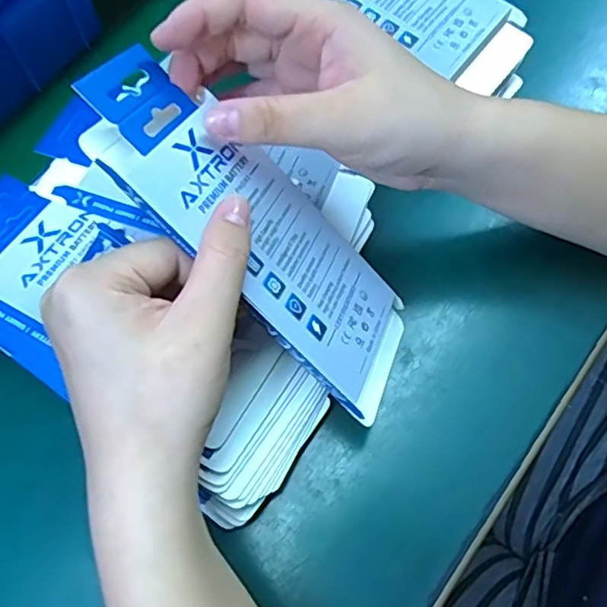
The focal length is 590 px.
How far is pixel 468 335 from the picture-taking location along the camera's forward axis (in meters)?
0.338

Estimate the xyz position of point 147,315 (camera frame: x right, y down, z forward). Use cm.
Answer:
(-5.7, 0.4, 21.8)

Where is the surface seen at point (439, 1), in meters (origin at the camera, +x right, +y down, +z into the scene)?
(0.081, -0.180, 0.354)

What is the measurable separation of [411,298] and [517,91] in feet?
0.522

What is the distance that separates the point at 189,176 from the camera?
0.244 metres

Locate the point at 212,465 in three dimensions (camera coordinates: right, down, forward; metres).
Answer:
(-0.042, 0.074, 0.272)

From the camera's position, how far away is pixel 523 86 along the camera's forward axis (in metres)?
0.385

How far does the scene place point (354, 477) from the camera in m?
0.313

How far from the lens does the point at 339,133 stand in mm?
245

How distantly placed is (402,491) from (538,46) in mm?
301

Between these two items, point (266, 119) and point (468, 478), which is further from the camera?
point (468, 478)

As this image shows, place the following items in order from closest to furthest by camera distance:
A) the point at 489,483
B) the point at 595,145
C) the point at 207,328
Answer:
1. the point at 207,328
2. the point at 595,145
3. the point at 489,483

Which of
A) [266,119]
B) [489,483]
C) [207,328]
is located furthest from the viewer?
[489,483]

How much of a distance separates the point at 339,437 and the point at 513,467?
0.092m

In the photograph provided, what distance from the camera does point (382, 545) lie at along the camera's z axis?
302 millimetres

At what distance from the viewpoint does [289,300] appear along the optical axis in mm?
258

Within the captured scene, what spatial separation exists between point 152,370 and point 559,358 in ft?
0.744

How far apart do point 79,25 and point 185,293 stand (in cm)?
28.4

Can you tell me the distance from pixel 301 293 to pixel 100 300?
0.088 m

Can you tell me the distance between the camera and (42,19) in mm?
378

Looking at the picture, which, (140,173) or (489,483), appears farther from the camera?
(489,483)

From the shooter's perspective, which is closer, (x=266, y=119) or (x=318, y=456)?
(x=266, y=119)

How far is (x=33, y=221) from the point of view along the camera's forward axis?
0.324 meters
